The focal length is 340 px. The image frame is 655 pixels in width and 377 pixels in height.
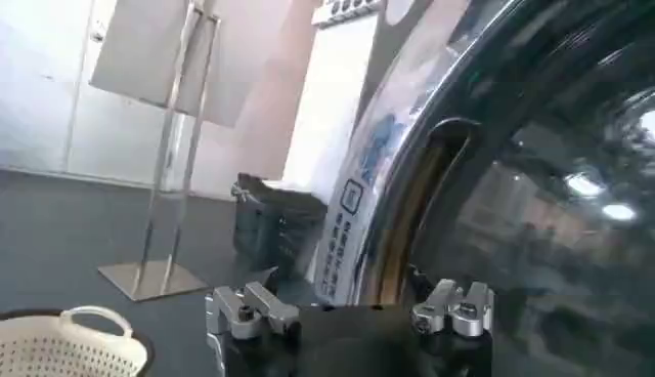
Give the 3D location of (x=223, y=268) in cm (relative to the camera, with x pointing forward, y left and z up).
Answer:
(158.9, 50.7, -34.5)

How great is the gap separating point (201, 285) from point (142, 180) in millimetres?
2059

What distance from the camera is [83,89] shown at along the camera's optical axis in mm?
2633

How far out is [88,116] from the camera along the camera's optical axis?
268.5cm

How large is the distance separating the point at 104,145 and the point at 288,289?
2288 mm

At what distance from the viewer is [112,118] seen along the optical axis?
277.7 cm

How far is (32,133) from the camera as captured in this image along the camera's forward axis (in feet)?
8.215

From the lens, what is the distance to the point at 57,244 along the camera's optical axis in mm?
1385

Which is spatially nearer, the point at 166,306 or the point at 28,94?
the point at 166,306

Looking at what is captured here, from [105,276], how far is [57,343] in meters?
0.686

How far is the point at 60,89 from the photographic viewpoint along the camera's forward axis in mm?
2555

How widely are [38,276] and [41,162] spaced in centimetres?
198.9

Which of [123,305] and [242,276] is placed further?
[242,276]

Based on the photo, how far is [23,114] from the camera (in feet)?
8.059

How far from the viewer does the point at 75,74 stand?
8.493 ft

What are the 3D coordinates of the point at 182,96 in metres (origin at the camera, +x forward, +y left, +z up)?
(1.280, 0.565, 0.373)

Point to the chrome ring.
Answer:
(409,155)

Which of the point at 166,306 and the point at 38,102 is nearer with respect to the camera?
the point at 166,306
